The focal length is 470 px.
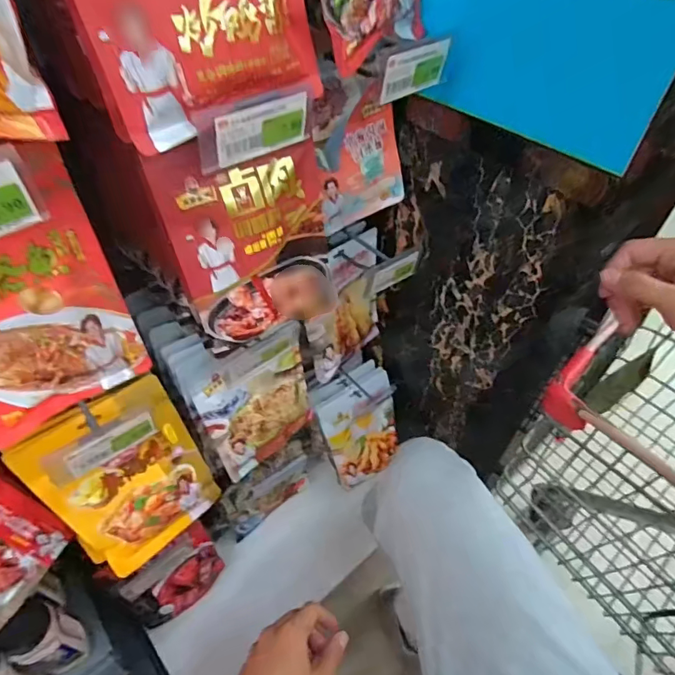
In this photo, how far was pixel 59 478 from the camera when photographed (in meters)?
0.427

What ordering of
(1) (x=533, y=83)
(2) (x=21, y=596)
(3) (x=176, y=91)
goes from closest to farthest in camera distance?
1. (3) (x=176, y=91)
2. (1) (x=533, y=83)
3. (2) (x=21, y=596)

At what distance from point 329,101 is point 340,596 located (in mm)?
992

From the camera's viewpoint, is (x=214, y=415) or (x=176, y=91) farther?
(x=214, y=415)

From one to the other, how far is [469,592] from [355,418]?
43.4cm

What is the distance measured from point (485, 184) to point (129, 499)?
561 mm

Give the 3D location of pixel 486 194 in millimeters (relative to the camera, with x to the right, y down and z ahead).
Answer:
(179, -173, 566)

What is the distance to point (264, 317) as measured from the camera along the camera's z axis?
493mm

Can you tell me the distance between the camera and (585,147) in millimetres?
446

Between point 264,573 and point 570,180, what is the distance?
85.9cm

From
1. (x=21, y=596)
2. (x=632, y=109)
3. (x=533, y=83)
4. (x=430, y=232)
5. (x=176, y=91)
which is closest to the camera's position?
(x=176, y=91)

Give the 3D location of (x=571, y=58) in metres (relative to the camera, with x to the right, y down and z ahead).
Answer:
(0.211, -0.251, 0.424)

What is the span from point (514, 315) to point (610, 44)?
313mm

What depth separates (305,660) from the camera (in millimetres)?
435

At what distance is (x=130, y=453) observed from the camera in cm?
53.8

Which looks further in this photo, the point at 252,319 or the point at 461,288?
the point at 461,288

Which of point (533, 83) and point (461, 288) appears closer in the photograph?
point (533, 83)

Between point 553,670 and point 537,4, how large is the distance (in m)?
0.608

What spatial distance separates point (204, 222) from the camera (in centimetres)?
41.8

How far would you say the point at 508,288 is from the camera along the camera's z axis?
61.0 centimetres

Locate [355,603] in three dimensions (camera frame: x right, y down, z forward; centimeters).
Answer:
(4.0, 59.1, 104.5)

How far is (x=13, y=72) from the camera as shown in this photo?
27.6cm

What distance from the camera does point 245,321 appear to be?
487 millimetres
